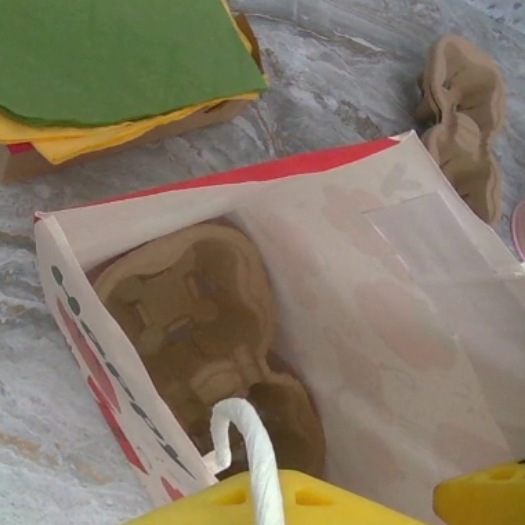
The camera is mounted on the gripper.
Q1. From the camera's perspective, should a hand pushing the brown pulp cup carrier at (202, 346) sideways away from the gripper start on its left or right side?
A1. right

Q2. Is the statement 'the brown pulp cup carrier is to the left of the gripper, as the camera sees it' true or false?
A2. true

